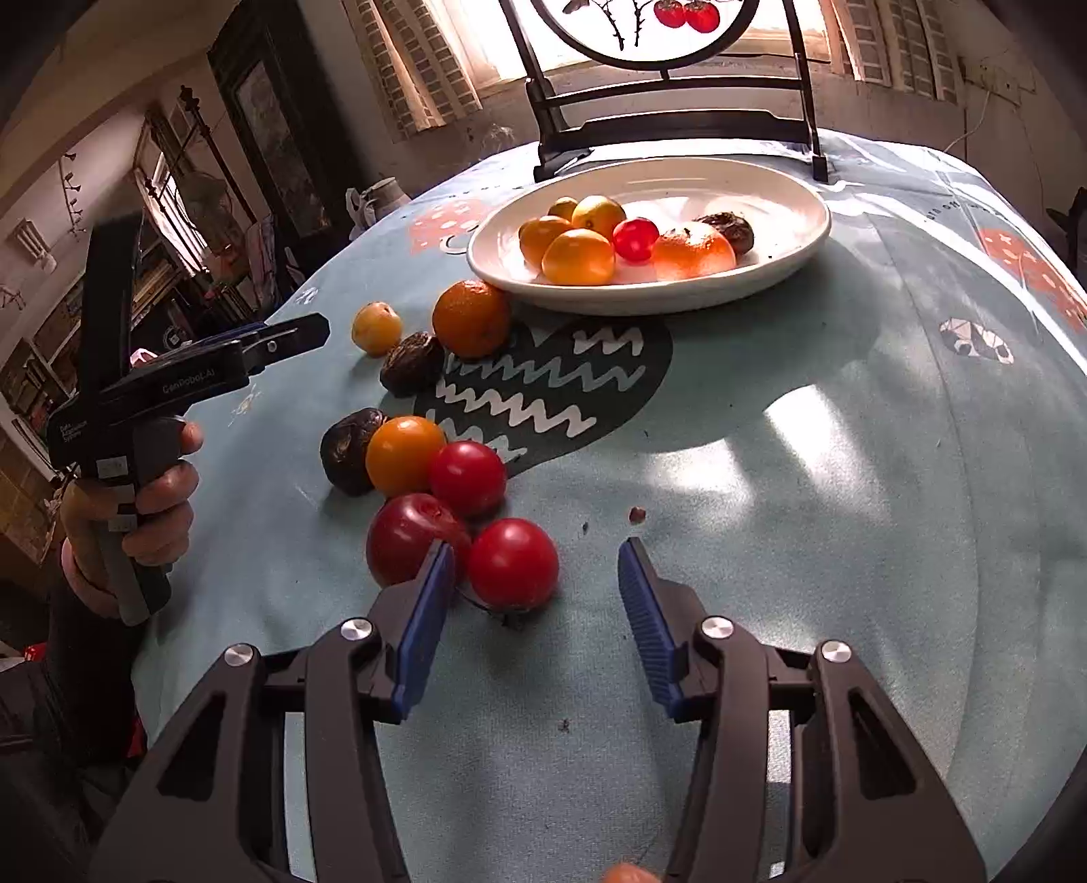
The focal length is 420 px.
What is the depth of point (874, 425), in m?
0.127
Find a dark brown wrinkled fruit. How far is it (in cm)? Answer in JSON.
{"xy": [345, 443], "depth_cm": 19.5}
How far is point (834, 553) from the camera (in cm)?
10.7
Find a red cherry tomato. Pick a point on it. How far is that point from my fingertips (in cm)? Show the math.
Where the fingertips would meet: pixel (542, 558), depth ≈ 12.9 cm
Red cherry tomato: pixel (515, 559), depth ≈ 12.4 cm
Forward = object depth − fingertip depth = 12.4 − 12.9 = -0.5 cm
Right of the fingertips ≈ -0.8 cm
Down from the fingertips ≈ -0.1 cm
Distance = √(forward² + right² + down²) = √((-0.5)² + (-0.8)² + (-0.1)²) = 0.9 cm
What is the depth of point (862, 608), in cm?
9.2
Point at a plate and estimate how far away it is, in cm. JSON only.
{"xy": [670, 191], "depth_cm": 31.3}
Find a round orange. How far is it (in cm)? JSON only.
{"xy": [469, 317], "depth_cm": 21.9}
